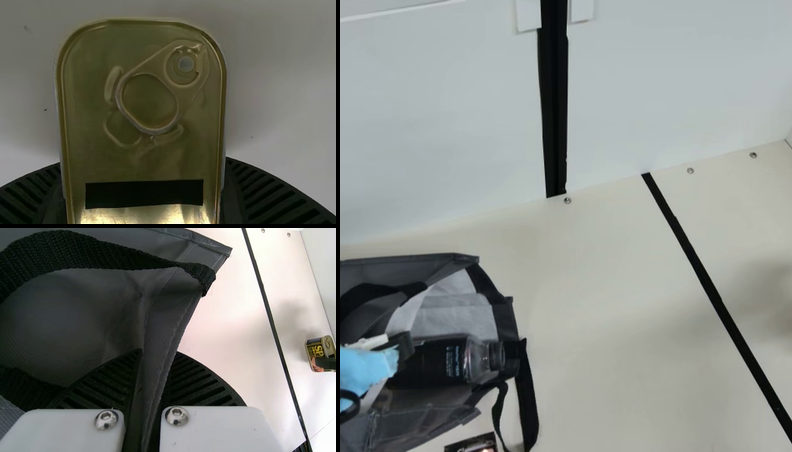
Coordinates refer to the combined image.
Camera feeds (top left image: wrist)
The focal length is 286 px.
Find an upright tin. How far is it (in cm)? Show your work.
Pixel: (146, 154)
Opposite edges: (61, 158), (223, 158)
Size in pixels = 223 - 61 = 162 px
Real size ≈ 5.4 cm
Depth = focal length · real size / size in pixels = 286 · 5.4 / 162 = 9.5 cm
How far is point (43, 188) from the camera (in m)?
0.10
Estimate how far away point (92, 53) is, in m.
0.09
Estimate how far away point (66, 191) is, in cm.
9.5
